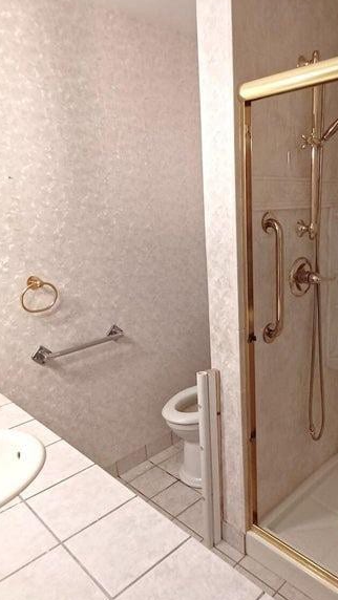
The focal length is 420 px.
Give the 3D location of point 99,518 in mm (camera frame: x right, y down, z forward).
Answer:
(-135, 438, 844)

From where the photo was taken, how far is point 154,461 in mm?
2304

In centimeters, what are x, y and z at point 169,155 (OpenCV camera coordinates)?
(1, -72, 213)

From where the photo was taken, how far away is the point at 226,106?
1325 mm

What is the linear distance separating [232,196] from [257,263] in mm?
270

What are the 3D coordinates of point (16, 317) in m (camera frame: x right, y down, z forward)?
(-0.58, 0.07, 1.71)

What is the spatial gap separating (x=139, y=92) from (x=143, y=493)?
1.91 metres

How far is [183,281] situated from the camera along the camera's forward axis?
230 cm

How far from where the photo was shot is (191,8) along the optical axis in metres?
1.87

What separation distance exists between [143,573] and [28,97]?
63.7 inches

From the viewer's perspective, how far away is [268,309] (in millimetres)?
1560

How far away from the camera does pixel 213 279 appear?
150 centimetres

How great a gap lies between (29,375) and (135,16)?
162cm

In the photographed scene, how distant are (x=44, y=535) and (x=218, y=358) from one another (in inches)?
34.0

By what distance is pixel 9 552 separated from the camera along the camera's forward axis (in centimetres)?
80

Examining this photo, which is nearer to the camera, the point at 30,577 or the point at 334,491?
the point at 30,577

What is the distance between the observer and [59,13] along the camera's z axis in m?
1.70

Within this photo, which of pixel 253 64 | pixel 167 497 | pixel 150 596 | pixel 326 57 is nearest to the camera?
pixel 150 596

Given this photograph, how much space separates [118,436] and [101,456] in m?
0.12

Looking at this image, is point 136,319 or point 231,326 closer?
point 231,326

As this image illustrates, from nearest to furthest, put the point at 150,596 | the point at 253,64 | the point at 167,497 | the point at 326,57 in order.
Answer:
the point at 150,596
the point at 253,64
the point at 326,57
the point at 167,497

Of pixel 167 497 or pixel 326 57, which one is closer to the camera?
pixel 326 57

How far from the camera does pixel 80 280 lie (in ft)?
6.19
